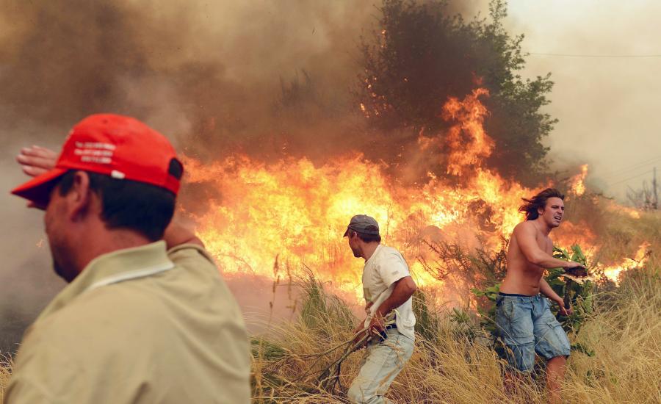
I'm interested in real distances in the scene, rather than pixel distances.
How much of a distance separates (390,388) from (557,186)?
11.3 m

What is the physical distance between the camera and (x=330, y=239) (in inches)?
500

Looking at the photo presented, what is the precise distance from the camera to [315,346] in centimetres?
525

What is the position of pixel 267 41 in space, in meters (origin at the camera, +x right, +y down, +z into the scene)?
(-1.59, -4.07, 14.35)

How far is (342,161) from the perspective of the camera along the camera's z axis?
46.0 feet

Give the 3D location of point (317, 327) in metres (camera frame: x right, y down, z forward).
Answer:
(-0.13, 1.29, 5.84)

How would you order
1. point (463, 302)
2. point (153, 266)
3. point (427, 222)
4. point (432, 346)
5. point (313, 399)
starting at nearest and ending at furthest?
point (153, 266) < point (313, 399) < point (432, 346) < point (463, 302) < point (427, 222)

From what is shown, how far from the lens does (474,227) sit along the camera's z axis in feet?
43.0

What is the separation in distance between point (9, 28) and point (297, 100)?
6.60 meters

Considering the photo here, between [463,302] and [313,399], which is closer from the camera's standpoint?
[313,399]

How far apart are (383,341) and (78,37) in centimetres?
1223

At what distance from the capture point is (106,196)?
1123 millimetres

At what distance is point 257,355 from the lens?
473cm

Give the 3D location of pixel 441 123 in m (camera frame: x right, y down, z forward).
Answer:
(2.80, -1.98, 14.34)

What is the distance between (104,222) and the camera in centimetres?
113

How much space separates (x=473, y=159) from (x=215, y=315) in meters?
13.6

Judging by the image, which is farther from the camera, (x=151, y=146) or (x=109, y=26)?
(x=109, y=26)

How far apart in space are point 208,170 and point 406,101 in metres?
5.31

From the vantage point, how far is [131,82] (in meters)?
13.9

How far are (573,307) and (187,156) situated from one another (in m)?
10.8

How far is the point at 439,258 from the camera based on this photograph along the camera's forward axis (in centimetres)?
1009

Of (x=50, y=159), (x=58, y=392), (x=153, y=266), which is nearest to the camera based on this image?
(x=58, y=392)

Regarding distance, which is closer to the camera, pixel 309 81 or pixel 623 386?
pixel 623 386
